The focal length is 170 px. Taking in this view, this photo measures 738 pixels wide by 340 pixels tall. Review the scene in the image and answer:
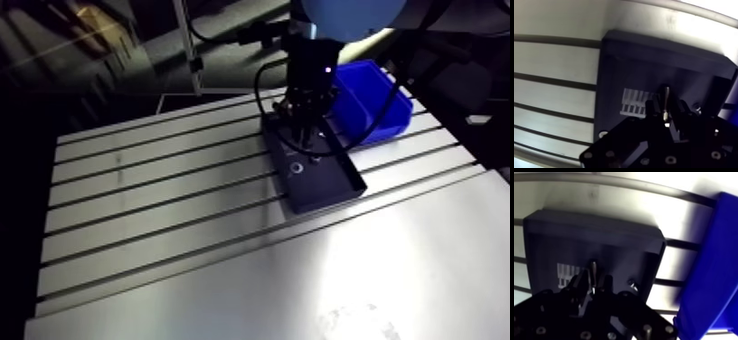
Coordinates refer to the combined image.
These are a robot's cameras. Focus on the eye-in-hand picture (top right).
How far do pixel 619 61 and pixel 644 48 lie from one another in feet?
0.130

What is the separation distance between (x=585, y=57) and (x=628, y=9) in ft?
0.211

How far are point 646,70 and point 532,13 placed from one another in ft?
0.435

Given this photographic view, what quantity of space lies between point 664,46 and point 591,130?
0.149 m

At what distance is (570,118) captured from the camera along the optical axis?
0.216m

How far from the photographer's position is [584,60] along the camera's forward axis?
0.565 ft

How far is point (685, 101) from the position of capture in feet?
0.592

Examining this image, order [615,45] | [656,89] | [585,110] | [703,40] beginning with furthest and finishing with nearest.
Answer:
[585,110] > [656,89] > [703,40] > [615,45]

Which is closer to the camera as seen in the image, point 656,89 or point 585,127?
point 656,89

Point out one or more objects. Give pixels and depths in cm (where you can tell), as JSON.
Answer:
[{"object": "slim metal bolt", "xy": [666, 94], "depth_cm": 16.9}, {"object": "black tray", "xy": [625, 58]}]

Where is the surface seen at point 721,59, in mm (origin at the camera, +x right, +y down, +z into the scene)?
(87, -23, 139)

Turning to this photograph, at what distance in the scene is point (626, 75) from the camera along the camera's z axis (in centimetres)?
16.9

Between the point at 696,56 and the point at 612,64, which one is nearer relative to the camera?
the point at 696,56

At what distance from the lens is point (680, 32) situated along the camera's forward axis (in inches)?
5.94

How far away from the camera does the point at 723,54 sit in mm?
157

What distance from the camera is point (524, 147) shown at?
0.868 ft

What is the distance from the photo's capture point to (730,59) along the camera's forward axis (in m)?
0.145

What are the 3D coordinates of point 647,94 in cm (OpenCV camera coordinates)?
(2.3, 1.1, 17.9)
